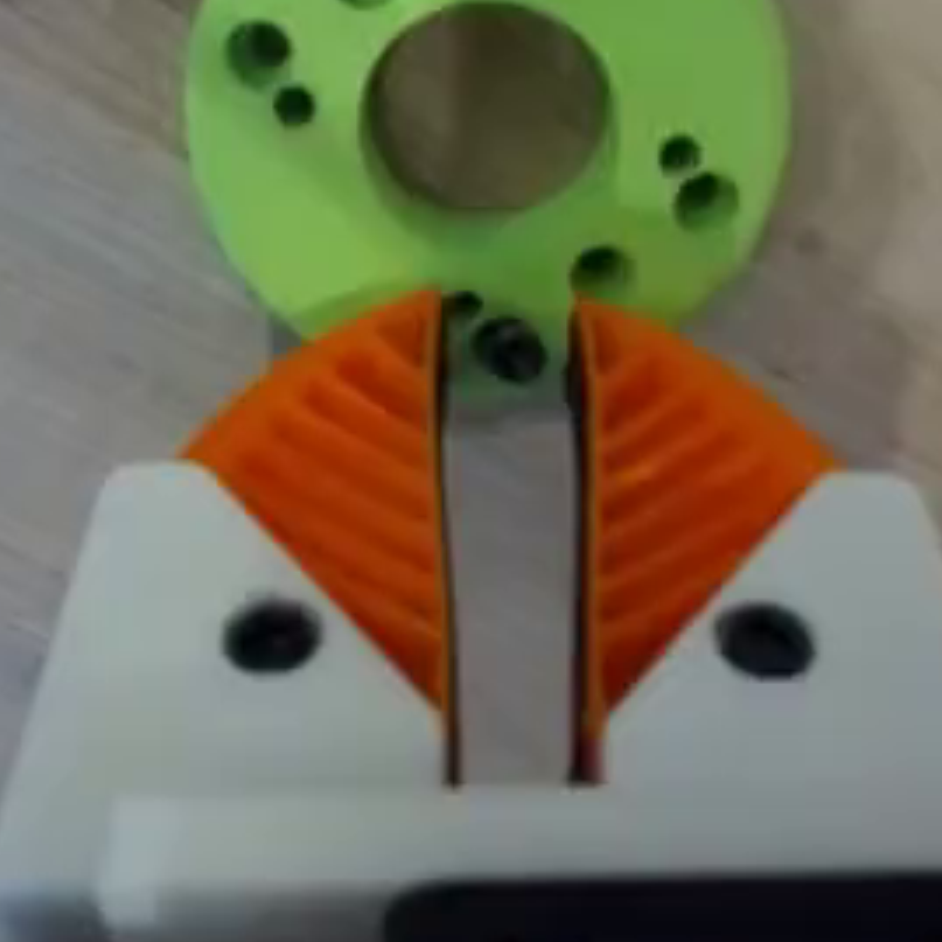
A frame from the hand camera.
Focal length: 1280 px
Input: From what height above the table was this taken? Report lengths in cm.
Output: It's 20.6 centimeters up.
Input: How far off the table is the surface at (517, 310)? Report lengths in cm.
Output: It's 4.3 centimeters up.
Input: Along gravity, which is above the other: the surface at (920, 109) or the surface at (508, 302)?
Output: The surface at (508, 302) is higher.
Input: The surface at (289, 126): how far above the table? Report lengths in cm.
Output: It's 4.5 centimeters up.
